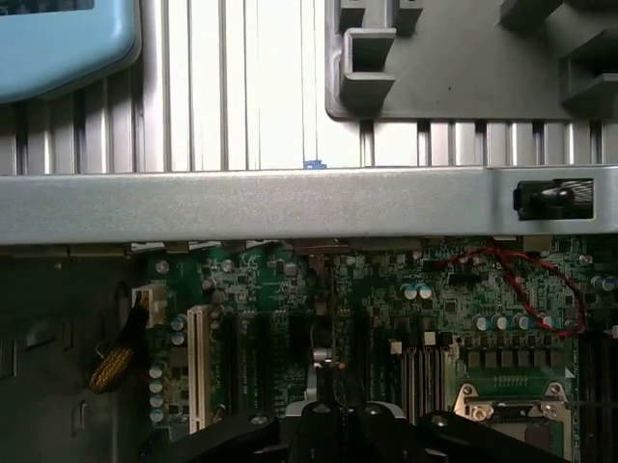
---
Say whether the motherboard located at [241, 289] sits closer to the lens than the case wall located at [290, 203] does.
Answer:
no
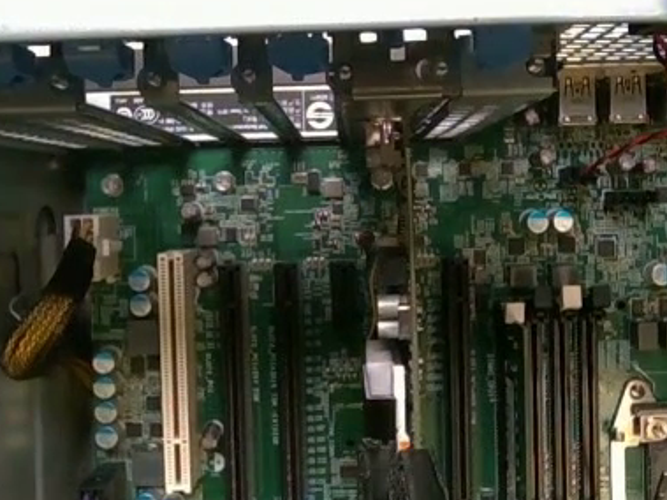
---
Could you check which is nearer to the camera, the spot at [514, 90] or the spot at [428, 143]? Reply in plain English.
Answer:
Measured from the camera, the closer of the spot at [514, 90] and the spot at [428, 143] is the spot at [514, 90].
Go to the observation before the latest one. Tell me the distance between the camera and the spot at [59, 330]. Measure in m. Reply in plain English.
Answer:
Along the camera's viewing axis, the spot at [59, 330] is 0.169 m out.
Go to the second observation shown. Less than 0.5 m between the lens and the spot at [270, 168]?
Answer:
yes
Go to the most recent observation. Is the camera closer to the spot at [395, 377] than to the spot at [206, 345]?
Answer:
yes
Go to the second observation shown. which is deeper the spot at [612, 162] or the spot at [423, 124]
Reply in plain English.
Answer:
Of the spot at [612, 162] and the spot at [423, 124], the camera is farther from the spot at [612, 162].
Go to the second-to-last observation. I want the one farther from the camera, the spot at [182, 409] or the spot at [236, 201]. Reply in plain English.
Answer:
Of the two, the spot at [182, 409] and the spot at [236, 201], the farther is the spot at [182, 409].
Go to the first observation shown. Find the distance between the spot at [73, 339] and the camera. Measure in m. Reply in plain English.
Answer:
Measured from the camera, the spot at [73, 339] is 0.179 m away.
